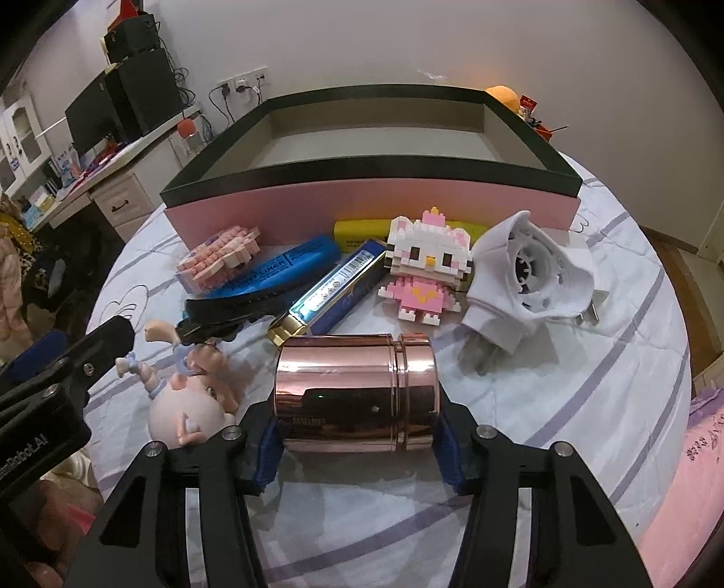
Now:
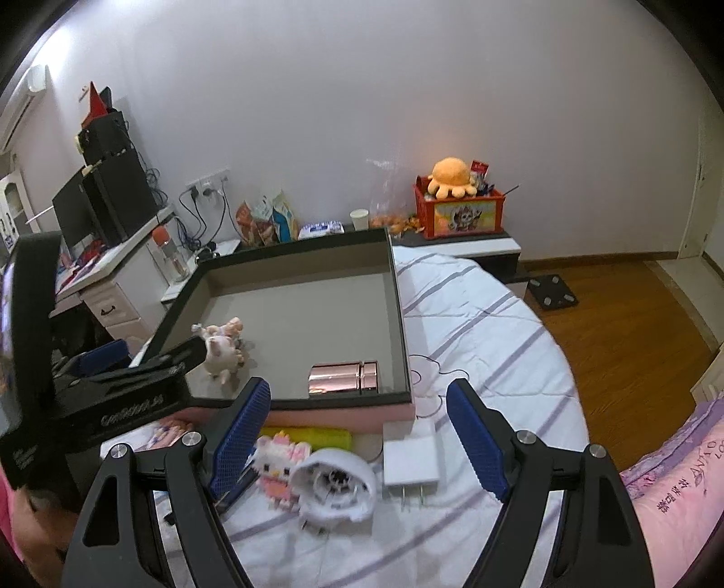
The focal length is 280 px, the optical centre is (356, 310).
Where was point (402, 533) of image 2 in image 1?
[585, 360]
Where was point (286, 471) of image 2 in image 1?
[447, 258]
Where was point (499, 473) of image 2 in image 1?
on the gripper
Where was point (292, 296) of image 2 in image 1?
[380, 135]
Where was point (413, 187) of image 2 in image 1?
hidden
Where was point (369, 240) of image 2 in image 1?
[462, 100]
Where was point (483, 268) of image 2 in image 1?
hidden
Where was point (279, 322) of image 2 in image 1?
[370, 149]
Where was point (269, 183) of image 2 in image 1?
[309, 83]
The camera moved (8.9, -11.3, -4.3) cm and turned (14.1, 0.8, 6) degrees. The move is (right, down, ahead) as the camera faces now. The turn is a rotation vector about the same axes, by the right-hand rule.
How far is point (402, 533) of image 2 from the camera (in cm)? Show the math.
In image 1: (585, 360)
Lens distortion: too large to triangulate
Depth ≈ 14.5 cm
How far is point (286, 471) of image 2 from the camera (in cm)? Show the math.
In image 1: (447, 258)
Lens distortion: too large to triangulate
Depth ≈ 17.1 cm
